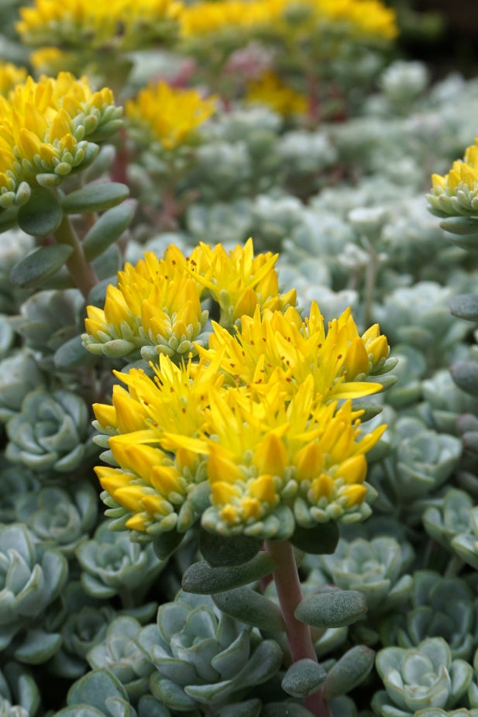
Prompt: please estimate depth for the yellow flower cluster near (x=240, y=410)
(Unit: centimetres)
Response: 17.8 cm

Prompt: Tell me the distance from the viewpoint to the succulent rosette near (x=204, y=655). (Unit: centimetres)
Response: 20.2 cm

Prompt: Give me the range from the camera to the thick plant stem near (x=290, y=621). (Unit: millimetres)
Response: 199 mm

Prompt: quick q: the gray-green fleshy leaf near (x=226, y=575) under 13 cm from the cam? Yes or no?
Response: no

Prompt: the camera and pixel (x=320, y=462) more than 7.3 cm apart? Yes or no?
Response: yes

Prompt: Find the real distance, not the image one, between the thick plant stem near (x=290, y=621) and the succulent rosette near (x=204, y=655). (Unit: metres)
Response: 0.017 m

